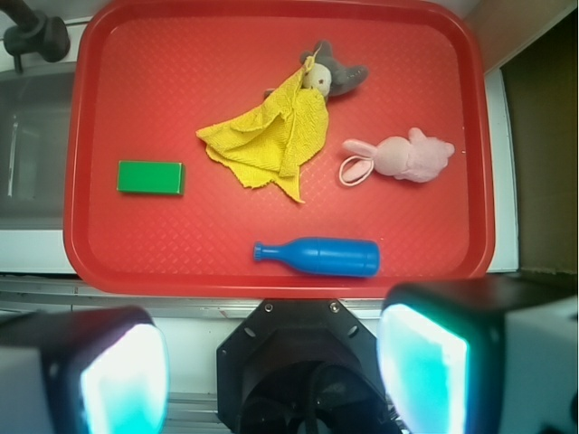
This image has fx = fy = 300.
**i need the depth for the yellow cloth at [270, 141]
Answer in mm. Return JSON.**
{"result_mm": 268}

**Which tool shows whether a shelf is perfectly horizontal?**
A spirit level

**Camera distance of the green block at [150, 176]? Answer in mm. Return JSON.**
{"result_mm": 271}

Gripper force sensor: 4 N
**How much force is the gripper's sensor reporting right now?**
4 N

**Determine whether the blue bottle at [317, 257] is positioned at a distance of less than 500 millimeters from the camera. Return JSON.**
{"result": true}

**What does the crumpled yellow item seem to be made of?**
Soft, textured fabric

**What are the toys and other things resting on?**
They are resting on a red tray with rounded corners.

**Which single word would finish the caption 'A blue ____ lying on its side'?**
Bottle

